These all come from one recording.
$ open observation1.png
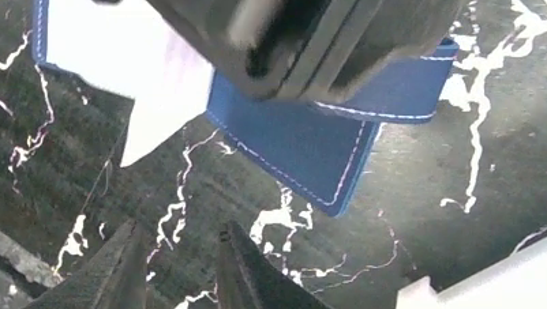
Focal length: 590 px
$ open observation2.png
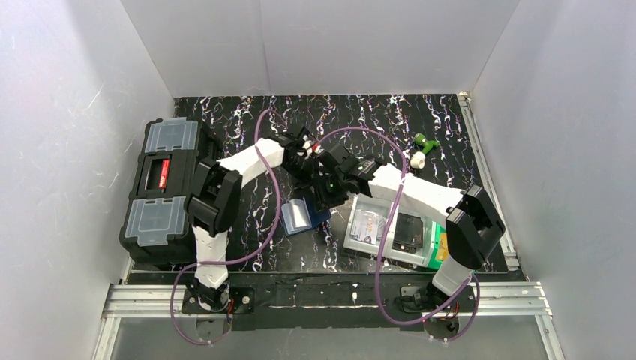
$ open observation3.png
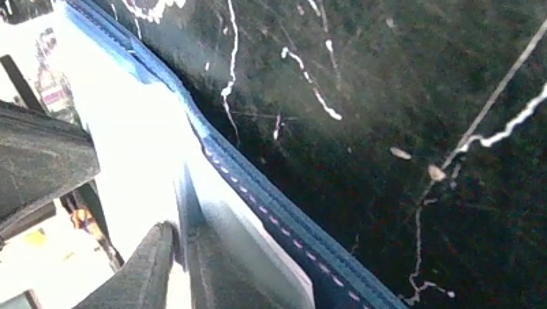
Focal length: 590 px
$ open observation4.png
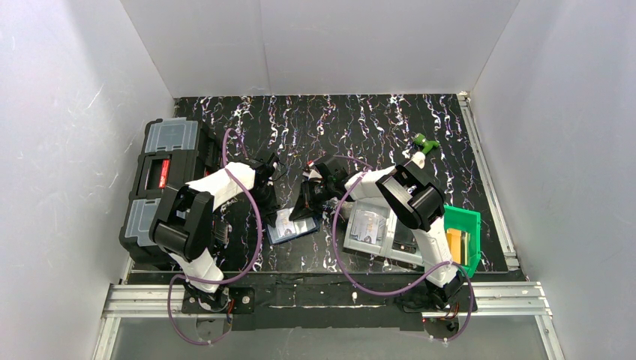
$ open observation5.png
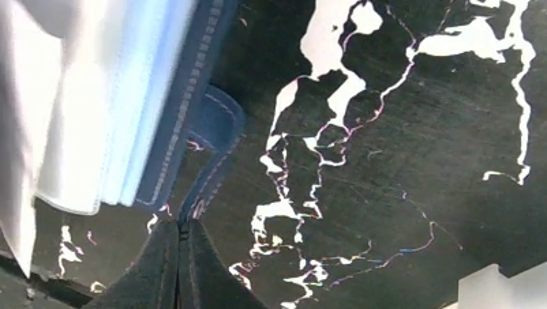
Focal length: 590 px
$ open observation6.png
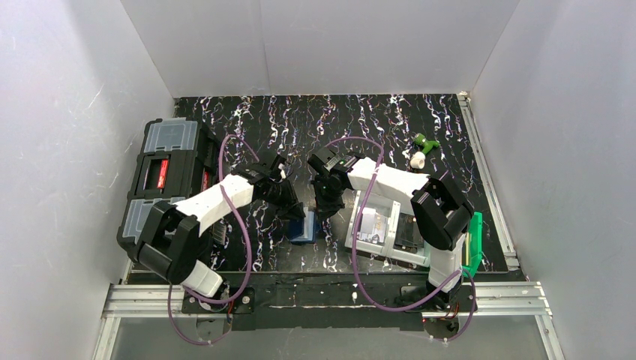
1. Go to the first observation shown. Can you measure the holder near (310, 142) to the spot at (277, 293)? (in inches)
roughly 4.0 inches
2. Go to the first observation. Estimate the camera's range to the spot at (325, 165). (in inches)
Estimated at 7.6 inches.
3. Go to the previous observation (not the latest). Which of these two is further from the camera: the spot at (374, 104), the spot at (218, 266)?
The spot at (374, 104), by depth.
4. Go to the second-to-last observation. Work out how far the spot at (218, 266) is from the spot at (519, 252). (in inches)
4.6 inches or so.
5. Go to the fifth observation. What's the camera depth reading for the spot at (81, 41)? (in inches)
I'd estimate 6.0 inches.
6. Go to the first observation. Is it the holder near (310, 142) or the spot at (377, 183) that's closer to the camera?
The holder near (310, 142) is in front.
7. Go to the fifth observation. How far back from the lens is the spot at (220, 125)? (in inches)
About 7.2 inches.
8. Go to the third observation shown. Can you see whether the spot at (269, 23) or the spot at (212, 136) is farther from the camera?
Probably the spot at (212, 136).
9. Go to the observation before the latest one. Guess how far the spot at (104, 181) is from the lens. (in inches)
Close to 7.4 inches.
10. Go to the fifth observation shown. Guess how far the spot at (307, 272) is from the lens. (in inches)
Looks like 8.8 inches.
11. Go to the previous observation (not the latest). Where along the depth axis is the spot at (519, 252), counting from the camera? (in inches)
I'd estimate 7.4 inches.
